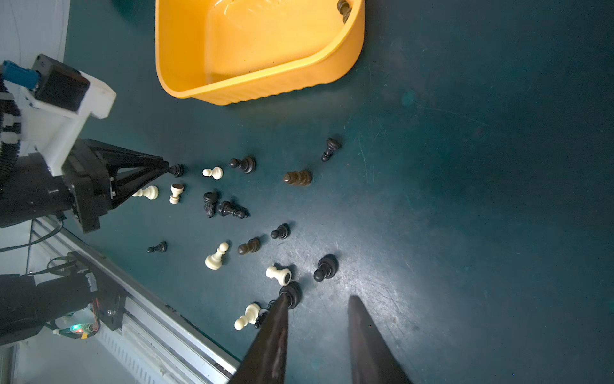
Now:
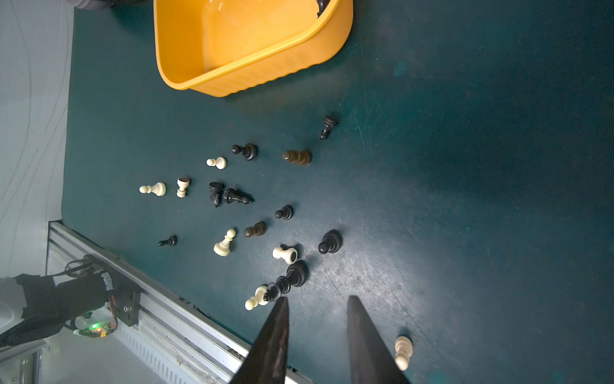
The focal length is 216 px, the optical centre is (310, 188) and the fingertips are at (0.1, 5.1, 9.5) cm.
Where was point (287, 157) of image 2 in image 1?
[287, 180]
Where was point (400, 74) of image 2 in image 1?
[408, 103]
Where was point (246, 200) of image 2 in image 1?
[242, 215]
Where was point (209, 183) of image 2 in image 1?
[204, 193]
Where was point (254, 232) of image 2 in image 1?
[248, 249]
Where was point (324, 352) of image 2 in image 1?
[313, 376]
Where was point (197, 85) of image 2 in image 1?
[198, 95]
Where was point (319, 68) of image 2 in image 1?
[326, 87]
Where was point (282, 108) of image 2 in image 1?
[285, 123]
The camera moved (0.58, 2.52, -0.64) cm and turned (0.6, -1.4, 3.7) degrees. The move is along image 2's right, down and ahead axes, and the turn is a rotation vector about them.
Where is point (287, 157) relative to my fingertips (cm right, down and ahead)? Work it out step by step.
In image 1: (287, 180)
Lens distortion: small, but non-square pixels can throw off triangulation
Depth ≈ 22.2 cm
Right of the camera ≈ -2.4 cm
Down from the camera ≈ -2.9 cm
Offset = (right, down, depth) - fingertips = (-2.4, -2.9, 22.2) - (0.1, 5.1, 9.5) = (-2.5, -8.0, 12.7) cm
If I closed now, would that point be between the fingertips? no
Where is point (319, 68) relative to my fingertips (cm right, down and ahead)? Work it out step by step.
In image 1: (326, 87)
Lens distortion: small, but non-square pixels can throw off triangulation
Depth ≈ 25.3 cm
Right of the camera ≈ 1.1 cm
Down from the camera ≈ -13.1 cm
Offset = (right, down, depth) - fingertips = (1.1, -13.1, 25.3) - (0.1, 5.1, 9.5) = (1.0, -18.2, 15.8) cm
If I closed now, would that point be between the fingertips? no
